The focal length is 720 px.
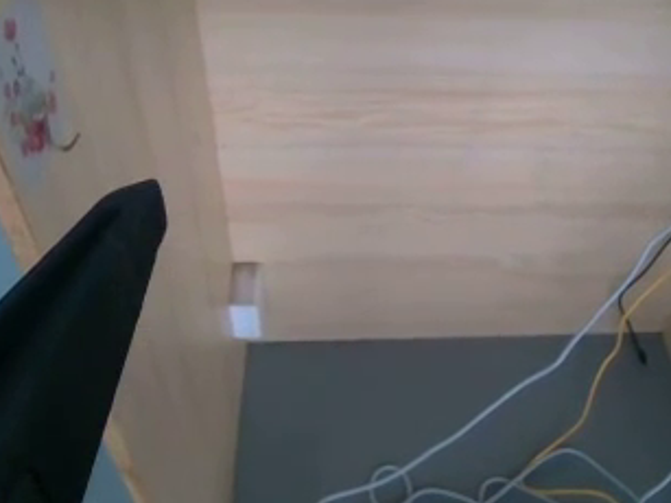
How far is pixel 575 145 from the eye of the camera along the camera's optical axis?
91.2 centimetres

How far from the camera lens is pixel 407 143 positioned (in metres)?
0.902

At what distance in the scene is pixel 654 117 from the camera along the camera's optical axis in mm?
880

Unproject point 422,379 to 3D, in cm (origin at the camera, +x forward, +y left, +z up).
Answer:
(115.3, -14.1, -20.2)

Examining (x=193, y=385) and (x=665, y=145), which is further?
(x=665, y=145)

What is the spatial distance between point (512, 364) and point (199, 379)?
1.866 ft

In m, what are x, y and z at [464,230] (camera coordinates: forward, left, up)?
(1.019, -0.183, 0.027)

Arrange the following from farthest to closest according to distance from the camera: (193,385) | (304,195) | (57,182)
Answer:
(304,195), (193,385), (57,182)

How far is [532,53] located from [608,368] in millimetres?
583

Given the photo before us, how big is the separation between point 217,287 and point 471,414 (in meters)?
0.453

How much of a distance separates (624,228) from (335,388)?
492mm

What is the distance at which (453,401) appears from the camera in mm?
1132

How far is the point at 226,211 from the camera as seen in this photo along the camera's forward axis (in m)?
0.977

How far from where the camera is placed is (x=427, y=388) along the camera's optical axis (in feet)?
3.758

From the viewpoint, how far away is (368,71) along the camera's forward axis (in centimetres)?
82.3

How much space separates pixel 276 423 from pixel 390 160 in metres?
0.439

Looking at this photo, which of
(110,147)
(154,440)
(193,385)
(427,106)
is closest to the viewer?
(110,147)

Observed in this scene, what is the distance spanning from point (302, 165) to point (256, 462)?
0.439 meters

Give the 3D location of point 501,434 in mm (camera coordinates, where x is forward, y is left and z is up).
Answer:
(1098, -252, -276)

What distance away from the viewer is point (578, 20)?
781mm

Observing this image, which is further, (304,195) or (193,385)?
(304,195)

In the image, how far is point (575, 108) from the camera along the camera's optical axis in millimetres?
866

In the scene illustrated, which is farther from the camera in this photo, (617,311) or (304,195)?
(617,311)
